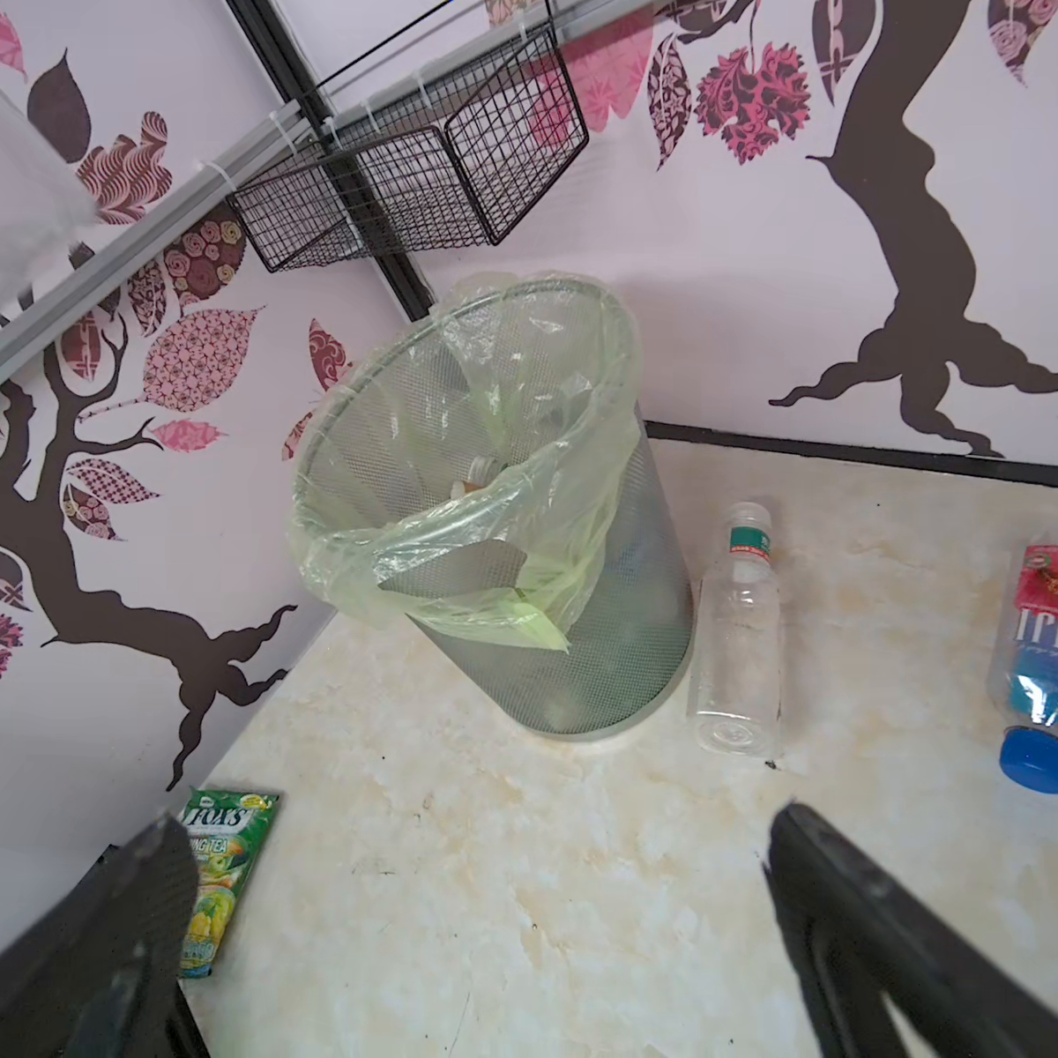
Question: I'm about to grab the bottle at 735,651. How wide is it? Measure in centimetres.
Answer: Approximately 6.3 centimetres.

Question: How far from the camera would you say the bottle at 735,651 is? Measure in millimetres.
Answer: About 443 millimetres from the camera.

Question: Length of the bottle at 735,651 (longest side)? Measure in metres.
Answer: I'd put the bottle at 735,651 at 0.200 metres.

